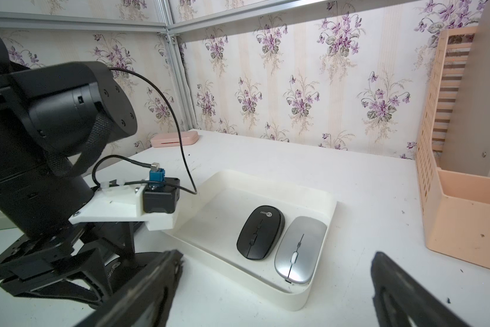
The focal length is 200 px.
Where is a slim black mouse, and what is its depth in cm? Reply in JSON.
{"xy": [260, 232], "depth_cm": 31.3}
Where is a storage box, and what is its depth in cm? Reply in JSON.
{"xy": [260, 292], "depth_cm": 24.4}
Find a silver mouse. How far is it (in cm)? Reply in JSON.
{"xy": [299, 249], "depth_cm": 28.8}
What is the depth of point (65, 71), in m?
0.164
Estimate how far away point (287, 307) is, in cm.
23.1
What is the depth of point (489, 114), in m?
0.286
